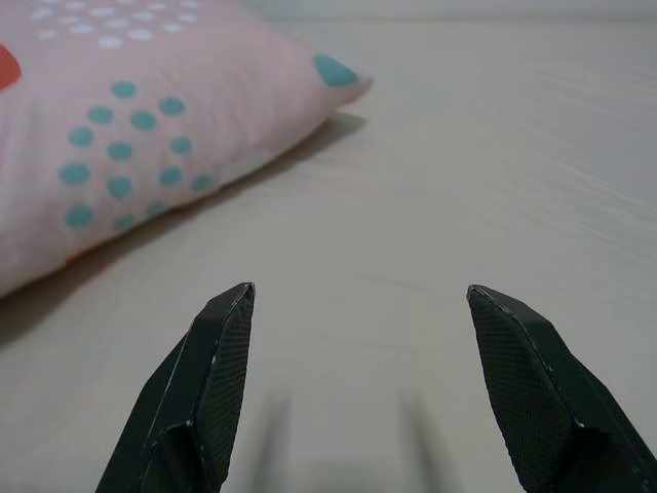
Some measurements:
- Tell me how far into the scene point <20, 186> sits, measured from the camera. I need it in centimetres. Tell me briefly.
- Looking through the camera, point <20, 186> is about 20.4 cm away.
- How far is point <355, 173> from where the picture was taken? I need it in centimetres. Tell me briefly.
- The camera is separated from point <355, 173> by 35.9 cm.
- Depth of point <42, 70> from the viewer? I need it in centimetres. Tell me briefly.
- Seen from the camera, point <42, 70> lies at a depth of 25.1 cm.
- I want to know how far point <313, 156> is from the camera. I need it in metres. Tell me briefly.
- The camera sees point <313, 156> at a depth of 0.378 m.
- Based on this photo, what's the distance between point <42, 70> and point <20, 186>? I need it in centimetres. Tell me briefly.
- Between point <42, 70> and point <20, 186>, the distance is 9.2 cm.
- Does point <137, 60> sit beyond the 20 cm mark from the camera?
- yes
